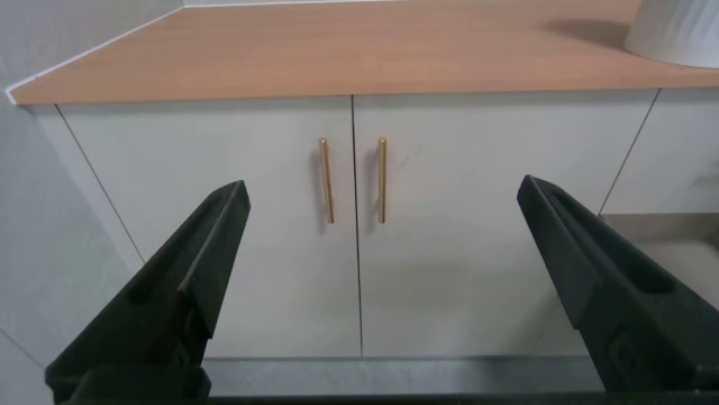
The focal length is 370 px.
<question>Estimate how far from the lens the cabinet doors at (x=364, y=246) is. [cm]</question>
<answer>65.9 centimeters</answer>
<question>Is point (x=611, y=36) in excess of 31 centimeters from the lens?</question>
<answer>Yes</answer>
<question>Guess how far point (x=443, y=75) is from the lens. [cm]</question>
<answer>48.0 centimeters</answer>
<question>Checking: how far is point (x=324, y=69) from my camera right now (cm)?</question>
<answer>50.9 centimeters</answer>
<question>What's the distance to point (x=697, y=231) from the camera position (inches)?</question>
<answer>26.7 inches</answer>
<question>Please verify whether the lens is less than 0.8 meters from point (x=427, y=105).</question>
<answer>Yes</answer>
